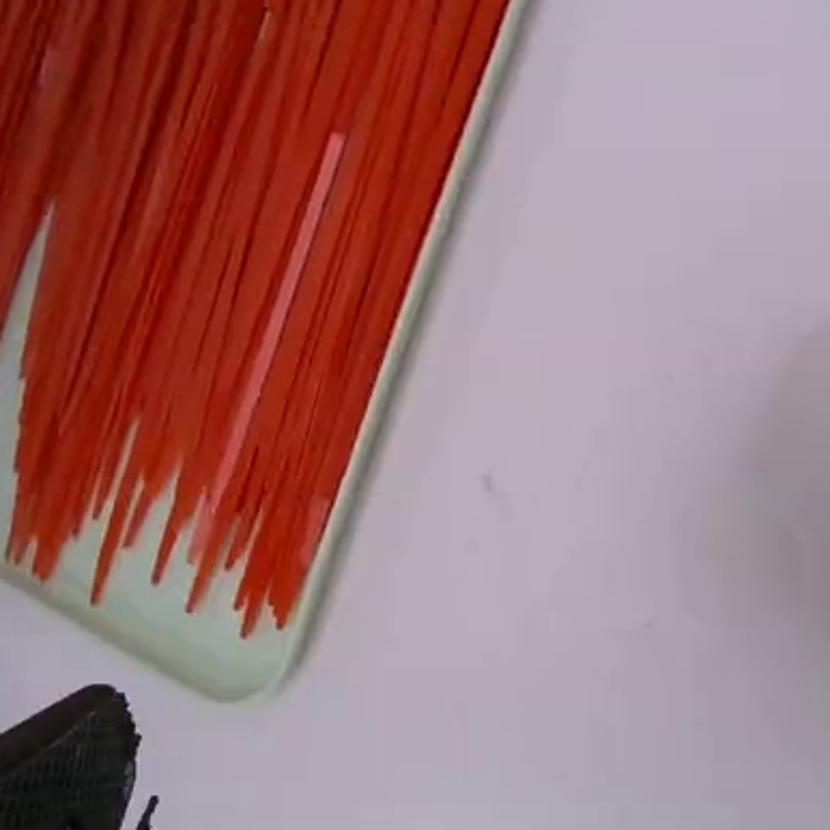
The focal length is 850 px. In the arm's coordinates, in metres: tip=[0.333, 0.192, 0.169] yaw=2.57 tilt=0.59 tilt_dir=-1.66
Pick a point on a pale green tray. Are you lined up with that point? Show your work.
Pale green tray: pixel (196, 646)
Where the gripper would land: (719, 553)
Error right in the picture ≈ -0.212 m
Error up in the picture ≈ -0.042 m
Picture right, in the arm's axes = (cos(yaw), sin(yaw)) = (cos(2.57), sin(2.57)) = (-0.841, 0.541)
Picture up, in the arm's axes = (-sin(yaw), cos(yaw)) = (-0.541, -0.841)
Move = error right · picture right + error up · picture up = -0.212 · (-0.841, 0.541) + (-0.042) · (-0.541, -0.841) = (0.201, -0.079) m
New position = tip + move = (0.333, 0.192) + (0.201, -0.079) = (0.534, 0.113) m
Length of the move = √(0.201² + (-0.079)²) = 0.216 m
Lined up (within 0.02 m)? 0.216 ≥ 0.02, so no
